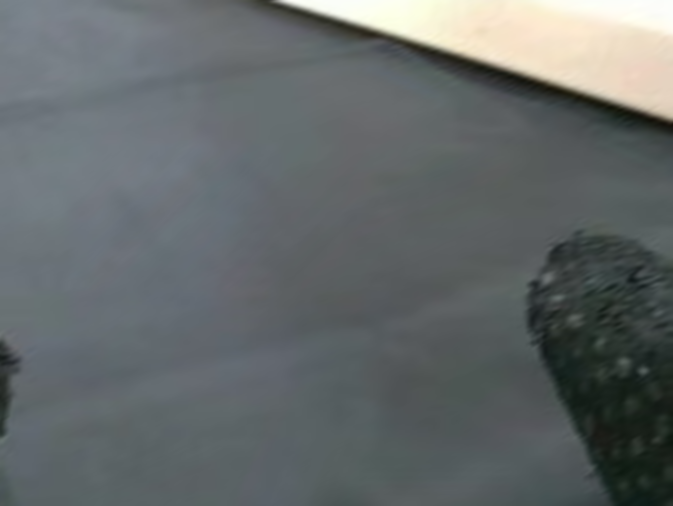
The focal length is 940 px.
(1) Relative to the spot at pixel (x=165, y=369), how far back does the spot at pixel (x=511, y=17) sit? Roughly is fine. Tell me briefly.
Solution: 152 mm behind.
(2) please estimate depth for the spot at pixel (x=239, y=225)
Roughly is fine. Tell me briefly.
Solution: I'd say 328 mm.
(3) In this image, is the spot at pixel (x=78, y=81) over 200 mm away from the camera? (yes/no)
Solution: Yes.
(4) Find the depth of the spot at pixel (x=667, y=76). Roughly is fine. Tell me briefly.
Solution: About 386 mm from the camera.
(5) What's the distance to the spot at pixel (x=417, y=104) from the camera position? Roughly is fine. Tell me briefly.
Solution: Looks like 410 mm.
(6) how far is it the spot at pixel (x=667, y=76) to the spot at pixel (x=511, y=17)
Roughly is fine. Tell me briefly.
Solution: Roughly 71 mm.
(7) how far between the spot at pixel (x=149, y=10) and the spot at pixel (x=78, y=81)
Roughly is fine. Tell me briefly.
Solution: Around 93 mm, point to point.
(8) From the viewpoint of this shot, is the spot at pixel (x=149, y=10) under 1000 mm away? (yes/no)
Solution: Yes.
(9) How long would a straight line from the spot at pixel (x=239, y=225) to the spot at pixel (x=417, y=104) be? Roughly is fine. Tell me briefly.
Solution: Looks like 120 mm.
